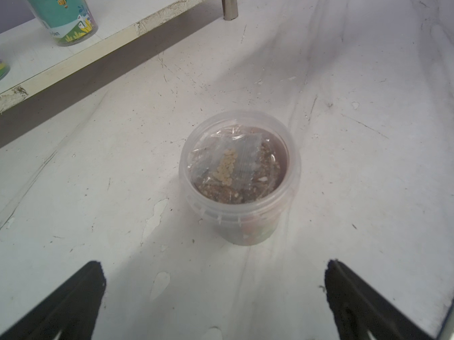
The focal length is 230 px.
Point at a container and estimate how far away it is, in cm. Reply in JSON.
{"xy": [225, 163], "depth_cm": 13.2}
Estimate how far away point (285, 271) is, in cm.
14.8
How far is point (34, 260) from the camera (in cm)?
18.3
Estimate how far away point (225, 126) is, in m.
0.147
